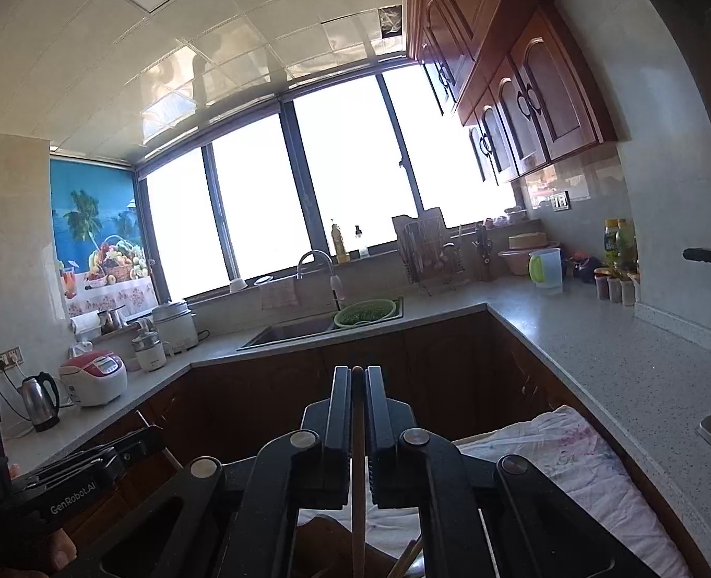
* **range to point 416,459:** 2.6 inches
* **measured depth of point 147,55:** 36.8 inches
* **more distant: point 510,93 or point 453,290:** Point 453,290
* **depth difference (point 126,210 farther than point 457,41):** 38.2 inches
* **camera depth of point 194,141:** 76.8 inches
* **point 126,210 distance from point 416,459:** 101.4 inches
